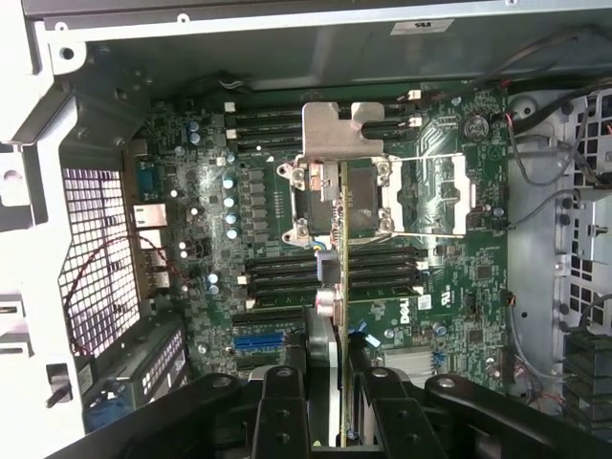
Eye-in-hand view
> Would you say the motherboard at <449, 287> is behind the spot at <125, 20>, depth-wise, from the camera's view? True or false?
true
